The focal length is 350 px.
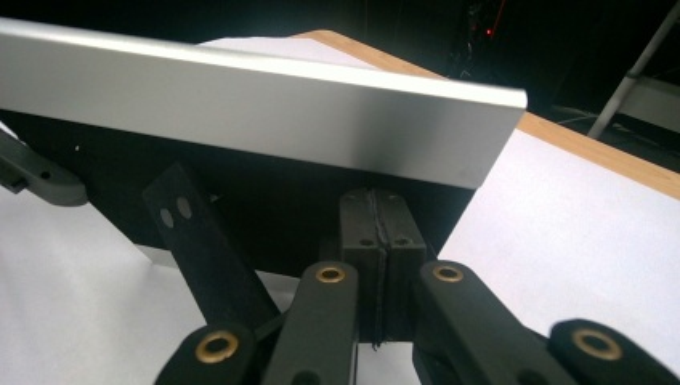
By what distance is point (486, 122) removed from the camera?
3.77 inches

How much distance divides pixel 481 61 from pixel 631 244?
1.641m

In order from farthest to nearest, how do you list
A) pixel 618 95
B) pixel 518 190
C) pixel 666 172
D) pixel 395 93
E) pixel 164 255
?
1. pixel 618 95
2. pixel 666 172
3. pixel 518 190
4. pixel 164 255
5. pixel 395 93

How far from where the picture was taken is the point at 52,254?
216 millimetres

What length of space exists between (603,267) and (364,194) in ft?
0.766

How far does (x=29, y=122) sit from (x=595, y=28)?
1677 millimetres

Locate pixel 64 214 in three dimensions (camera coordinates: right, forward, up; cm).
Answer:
(-19.0, 24.0, -1.5)

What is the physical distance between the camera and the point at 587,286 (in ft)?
0.748

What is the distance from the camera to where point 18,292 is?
0.196 metres

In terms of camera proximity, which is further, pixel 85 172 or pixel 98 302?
pixel 98 302

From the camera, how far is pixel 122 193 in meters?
0.144

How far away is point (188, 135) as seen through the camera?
114 mm

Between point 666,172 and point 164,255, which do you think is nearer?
point 164,255

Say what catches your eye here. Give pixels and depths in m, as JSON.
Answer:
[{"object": "black prop leg", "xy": [201, 241], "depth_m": 0.123}]

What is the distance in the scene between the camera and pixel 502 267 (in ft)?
0.770

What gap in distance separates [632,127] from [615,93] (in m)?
0.231

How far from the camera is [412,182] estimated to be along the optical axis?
0.096 metres

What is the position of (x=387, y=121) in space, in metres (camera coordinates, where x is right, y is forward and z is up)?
(0.014, 0.100, 0.020)
